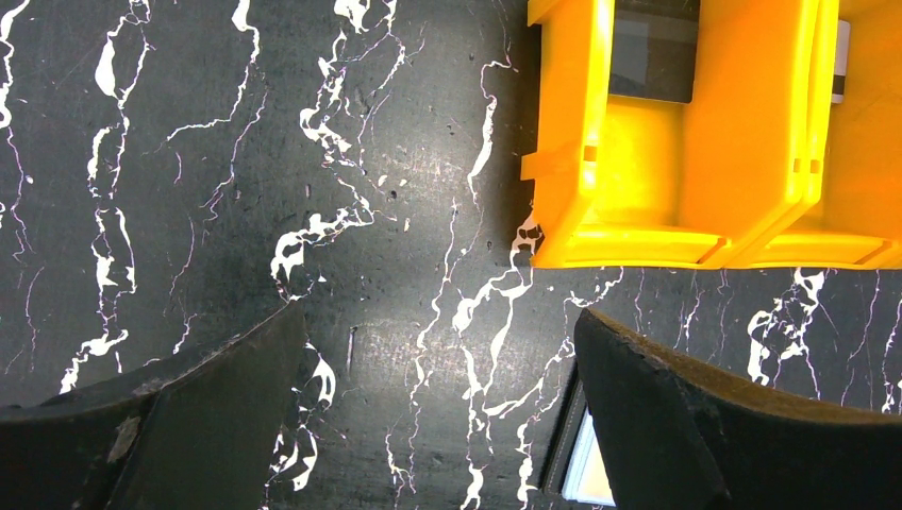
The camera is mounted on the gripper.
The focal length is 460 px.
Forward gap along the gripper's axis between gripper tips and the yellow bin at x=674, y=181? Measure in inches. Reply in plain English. Approx. 5.6 inches.
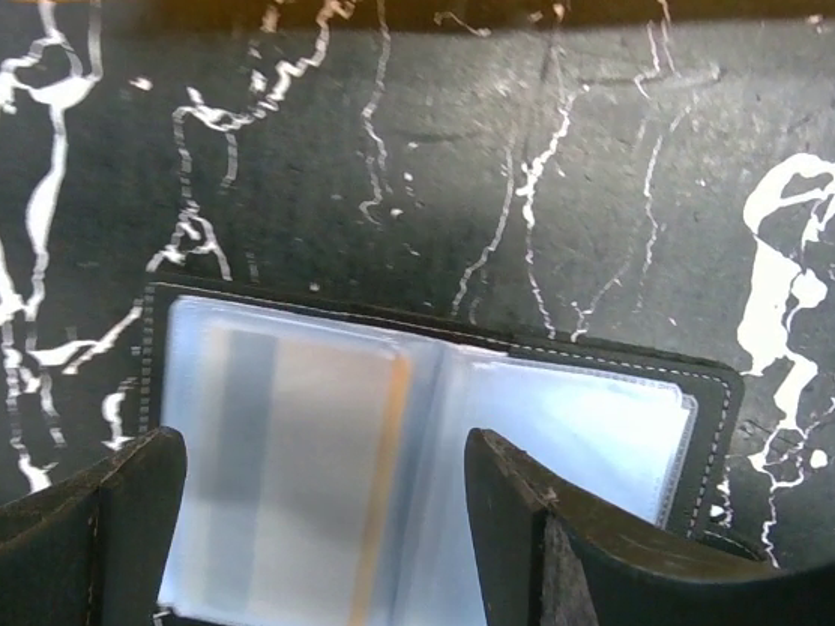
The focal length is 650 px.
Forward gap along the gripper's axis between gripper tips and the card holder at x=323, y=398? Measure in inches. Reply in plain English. Approx. 1.1 inches.
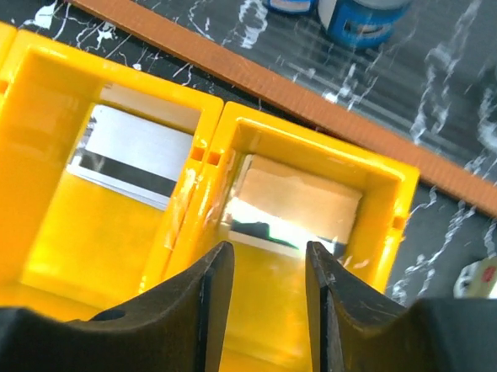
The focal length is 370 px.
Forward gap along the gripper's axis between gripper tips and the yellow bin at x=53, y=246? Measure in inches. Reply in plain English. Approx. 2.6 inches.
